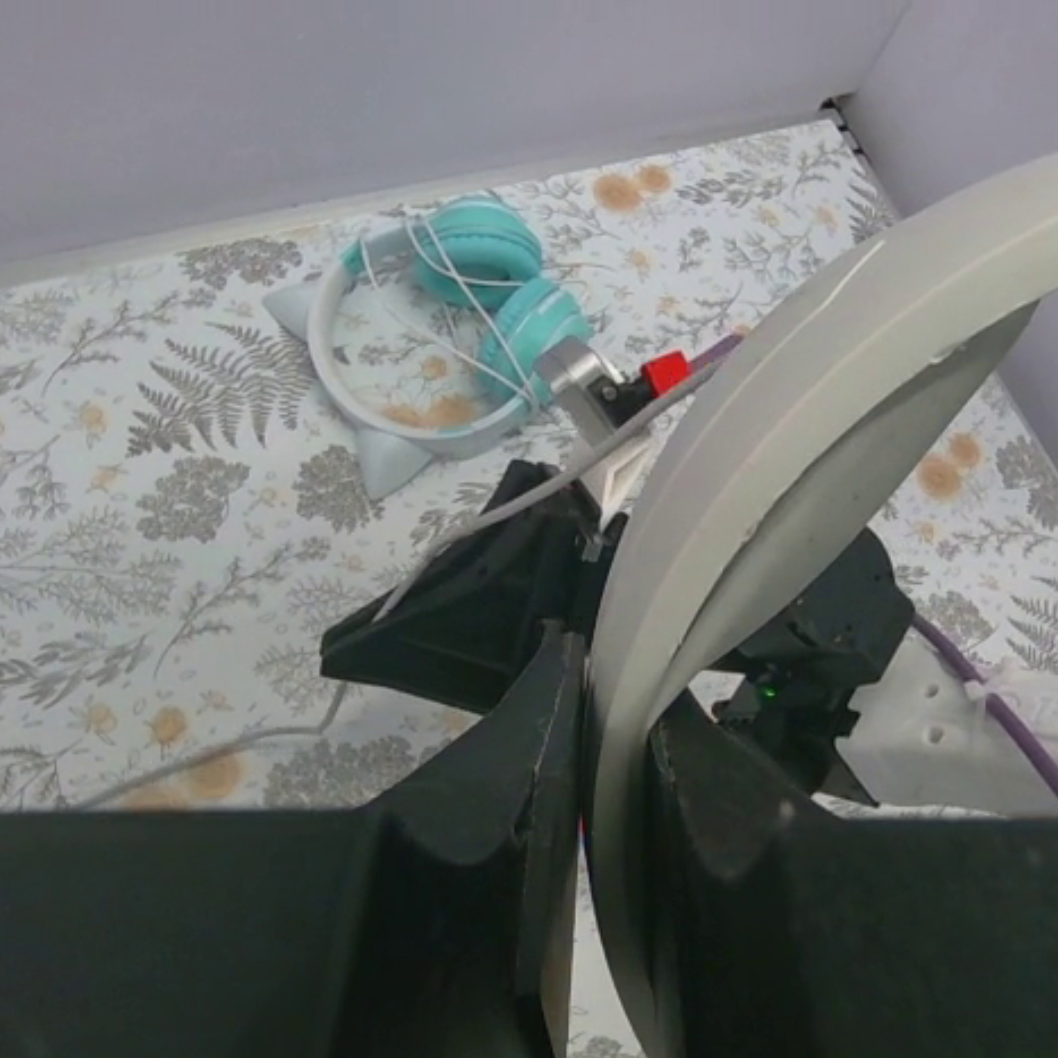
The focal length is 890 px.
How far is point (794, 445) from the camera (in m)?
0.099
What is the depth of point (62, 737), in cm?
50.0
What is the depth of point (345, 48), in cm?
57.8
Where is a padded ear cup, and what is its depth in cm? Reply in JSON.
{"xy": [488, 239], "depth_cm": 59.8}
